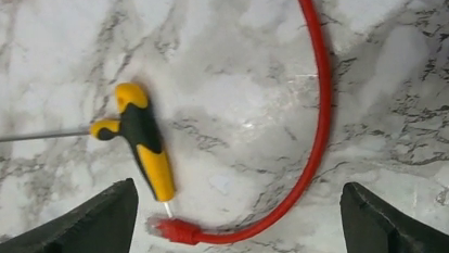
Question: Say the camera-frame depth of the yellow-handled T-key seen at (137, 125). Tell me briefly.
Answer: It's 10.0 in away.

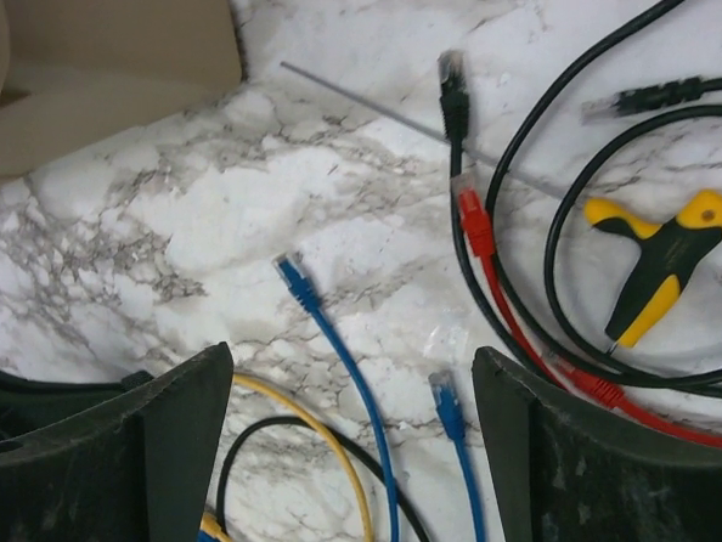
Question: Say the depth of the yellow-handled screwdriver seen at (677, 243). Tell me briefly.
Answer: It's 8.0 in away.

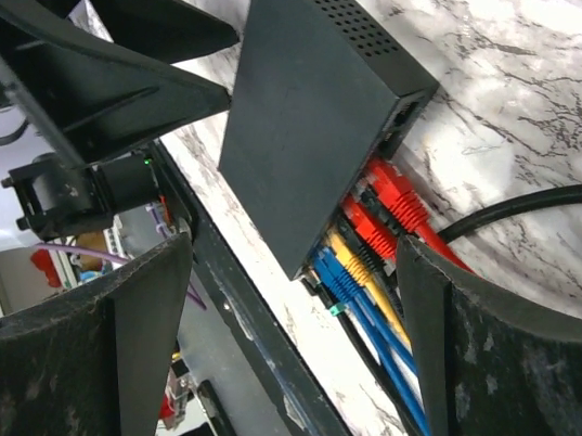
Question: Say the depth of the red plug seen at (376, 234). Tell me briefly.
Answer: It's 8.0 in away.

